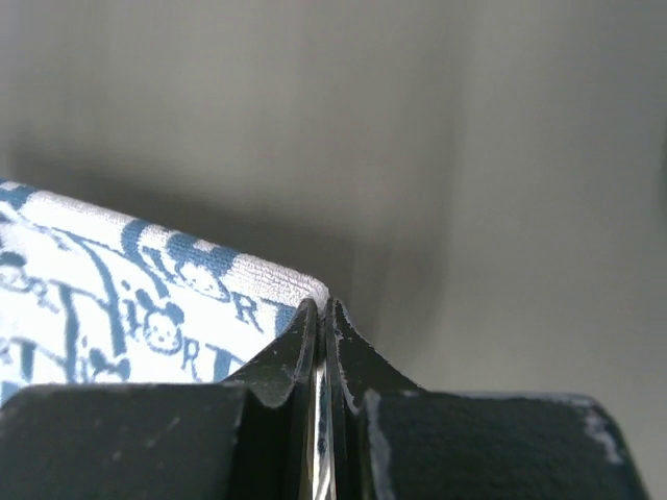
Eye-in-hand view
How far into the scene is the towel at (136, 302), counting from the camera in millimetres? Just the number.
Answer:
213
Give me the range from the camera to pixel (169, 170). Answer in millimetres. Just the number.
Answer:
226
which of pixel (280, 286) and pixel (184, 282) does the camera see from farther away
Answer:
pixel (184, 282)
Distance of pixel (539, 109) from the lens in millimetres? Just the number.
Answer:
161
